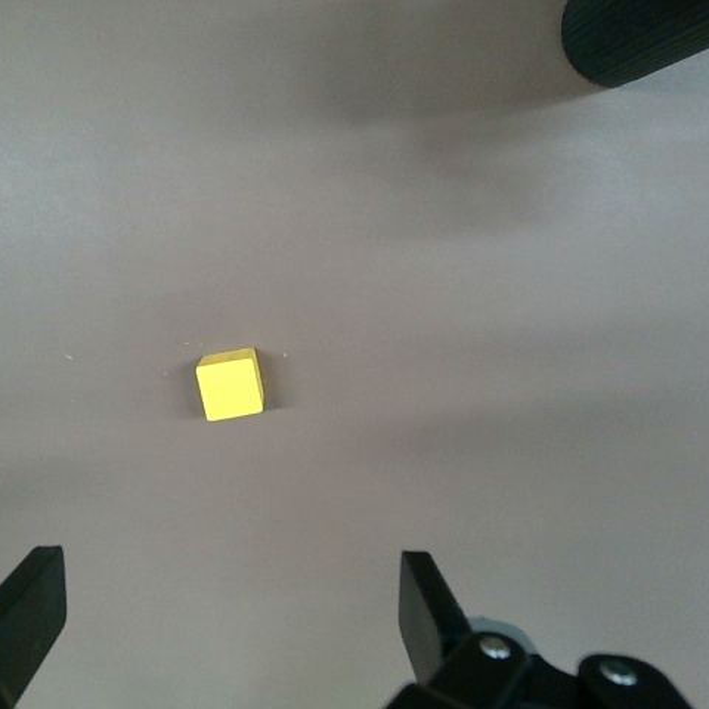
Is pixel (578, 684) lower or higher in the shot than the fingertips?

lower

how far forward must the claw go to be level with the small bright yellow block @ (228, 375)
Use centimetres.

around 32 cm

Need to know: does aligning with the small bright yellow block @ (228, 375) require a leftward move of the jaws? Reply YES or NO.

YES

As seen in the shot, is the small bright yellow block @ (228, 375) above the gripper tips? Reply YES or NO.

YES

